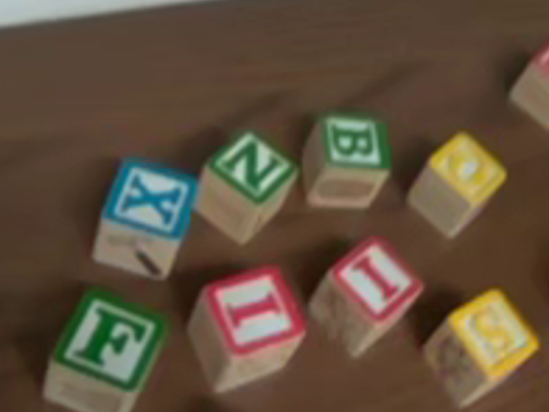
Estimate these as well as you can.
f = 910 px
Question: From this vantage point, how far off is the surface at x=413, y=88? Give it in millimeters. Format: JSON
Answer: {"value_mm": 476}

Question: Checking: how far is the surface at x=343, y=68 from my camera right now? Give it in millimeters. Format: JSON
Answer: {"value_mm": 471}

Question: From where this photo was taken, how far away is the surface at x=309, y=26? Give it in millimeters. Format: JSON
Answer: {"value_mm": 482}

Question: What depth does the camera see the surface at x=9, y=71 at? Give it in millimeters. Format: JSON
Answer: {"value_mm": 416}

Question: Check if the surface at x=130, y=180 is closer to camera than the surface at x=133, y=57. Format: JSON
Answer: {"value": true}

